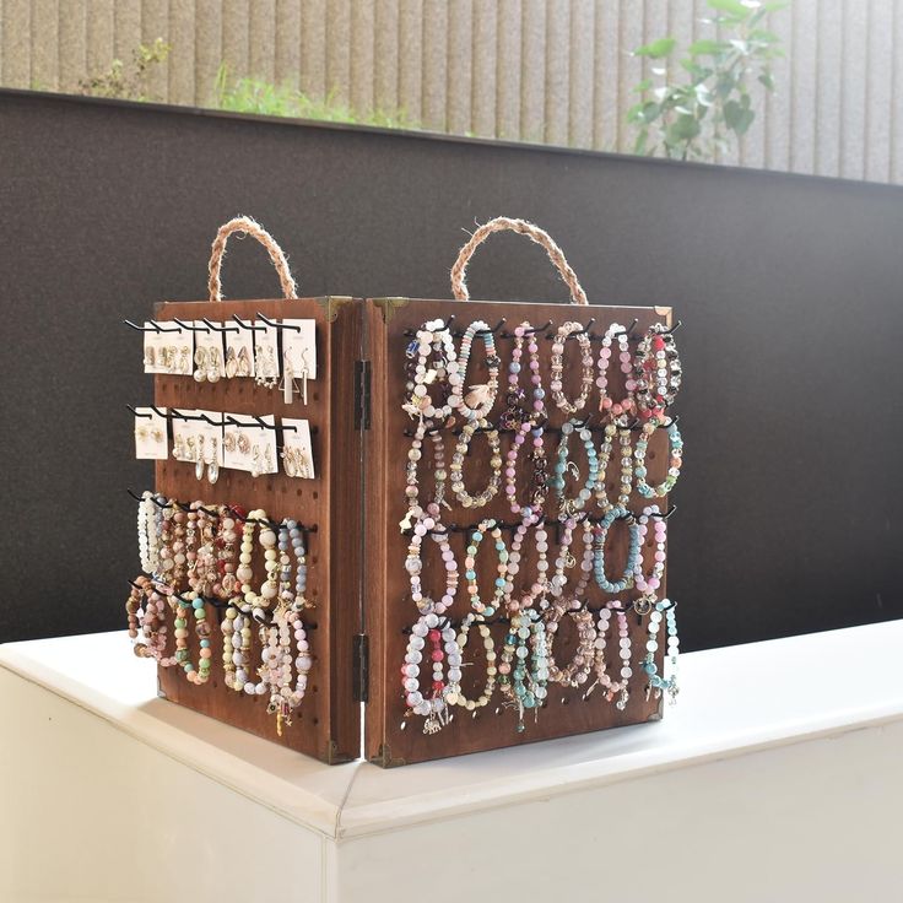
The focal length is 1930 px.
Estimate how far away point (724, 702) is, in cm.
148.9
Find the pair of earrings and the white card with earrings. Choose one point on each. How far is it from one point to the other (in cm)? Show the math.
Pair of earrings: pixel (293, 378), depth ~ 135.8 cm
White card with earrings: pixel (298, 357), depth ~ 134.6 cm
Difference across the image ~ 1.5 cm
Depth difference = 135.8 - 134.6 = 1.2 cm
Total distance = sqrt(difference across the image**2 + depth difference**2) = sqrt(1.5**2 + 1.2**2) = 1.9 cm
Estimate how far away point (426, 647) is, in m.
1.332
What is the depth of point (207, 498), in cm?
145.4
